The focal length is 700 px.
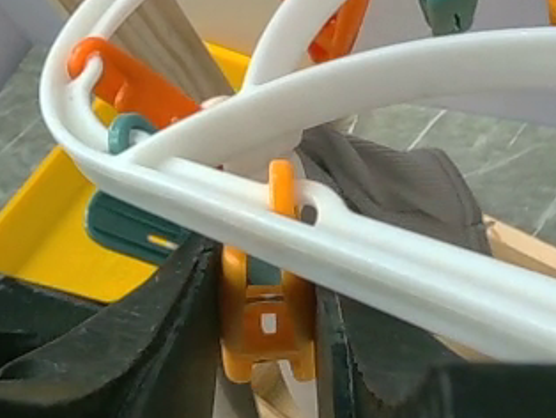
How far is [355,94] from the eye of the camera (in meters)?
0.118

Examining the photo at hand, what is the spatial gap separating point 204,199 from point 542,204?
54.2 centimetres

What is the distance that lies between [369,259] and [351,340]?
0.055 ft

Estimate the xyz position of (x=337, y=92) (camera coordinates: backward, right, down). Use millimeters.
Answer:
(-118, 10, -20)

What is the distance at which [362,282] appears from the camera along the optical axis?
0.335 feet

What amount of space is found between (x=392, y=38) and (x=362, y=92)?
1.784 ft

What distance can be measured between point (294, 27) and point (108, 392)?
0.098 meters

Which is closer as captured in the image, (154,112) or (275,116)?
(275,116)

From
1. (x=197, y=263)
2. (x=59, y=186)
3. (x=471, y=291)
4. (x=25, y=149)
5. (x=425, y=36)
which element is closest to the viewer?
(x=471, y=291)

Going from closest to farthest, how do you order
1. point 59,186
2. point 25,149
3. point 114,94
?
1. point 114,94
2. point 59,186
3. point 25,149

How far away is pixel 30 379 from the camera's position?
7.1 cm

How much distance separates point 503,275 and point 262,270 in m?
0.052

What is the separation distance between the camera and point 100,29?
16.9 centimetres

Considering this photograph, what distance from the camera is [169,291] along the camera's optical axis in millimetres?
105

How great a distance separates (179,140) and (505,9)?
1.608 feet

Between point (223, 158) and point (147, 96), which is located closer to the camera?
point (223, 158)

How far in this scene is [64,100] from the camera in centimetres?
14.6

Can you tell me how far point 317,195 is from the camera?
110mm

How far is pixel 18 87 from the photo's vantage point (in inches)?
37.92

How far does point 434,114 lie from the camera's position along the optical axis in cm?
68.6

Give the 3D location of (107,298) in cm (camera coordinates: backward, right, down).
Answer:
(-72.1, -17.4, 9.0)

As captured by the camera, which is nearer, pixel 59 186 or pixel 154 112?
pixel 154 112

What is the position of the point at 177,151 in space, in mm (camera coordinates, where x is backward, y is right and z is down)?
(-125, -18, -10)
